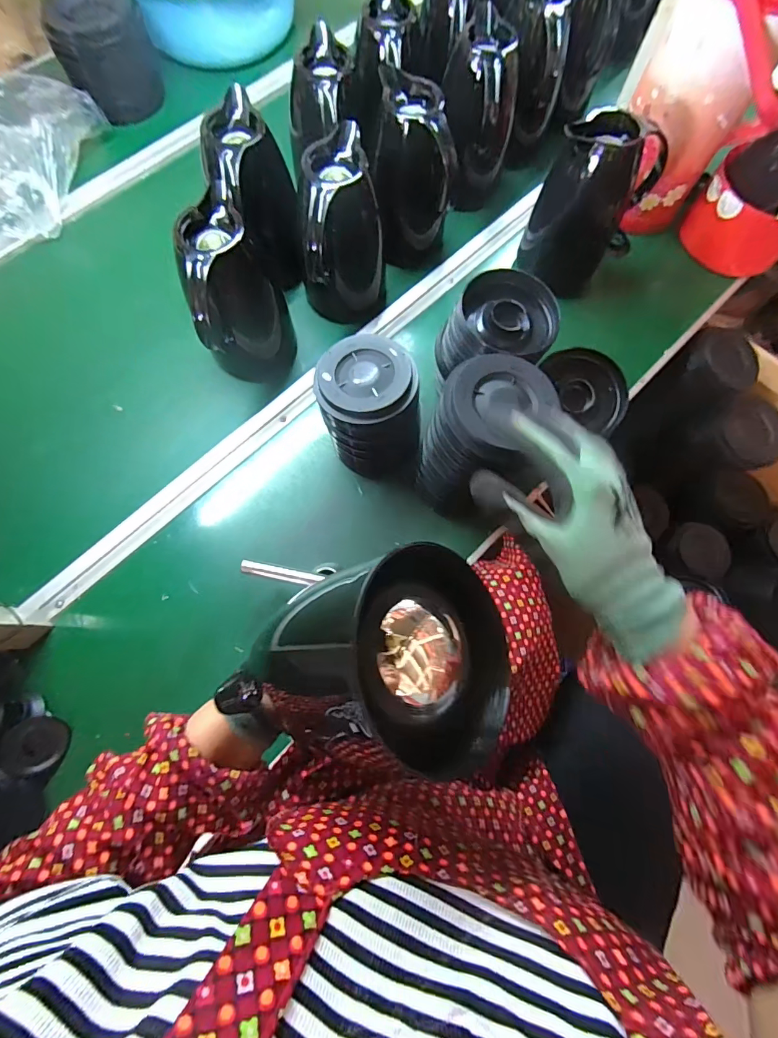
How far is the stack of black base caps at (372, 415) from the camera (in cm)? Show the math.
Edges: (366, 333), (366, 478)
Actual span ≈ 19.1 cm
Apparent span = 478 − 333 = 145 px
Focal length ≈ 420 px
Distance = focal length × actual span / apparent span = 420 × 19.1 / 145 = 55.3 cm
